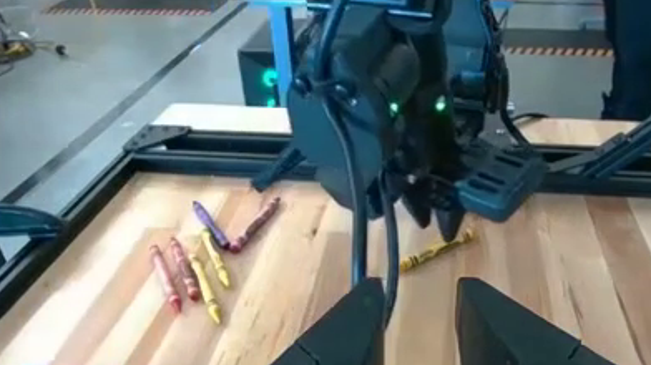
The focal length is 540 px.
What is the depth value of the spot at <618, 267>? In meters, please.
Approximately 0.444 m.

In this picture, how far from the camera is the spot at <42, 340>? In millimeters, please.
Approximately 428 mm.

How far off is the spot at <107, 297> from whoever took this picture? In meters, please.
Approximately 0.465 m.

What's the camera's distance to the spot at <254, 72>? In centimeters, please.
Approximately 211.5 cm.

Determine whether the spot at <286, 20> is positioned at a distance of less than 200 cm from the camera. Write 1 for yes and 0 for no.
1

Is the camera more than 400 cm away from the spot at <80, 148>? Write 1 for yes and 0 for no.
0

